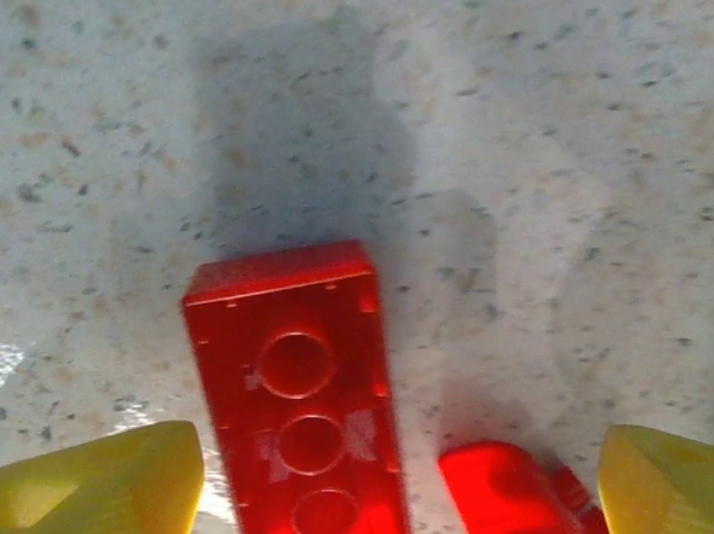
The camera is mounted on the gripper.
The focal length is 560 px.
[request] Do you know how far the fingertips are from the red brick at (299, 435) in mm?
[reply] 18 mm
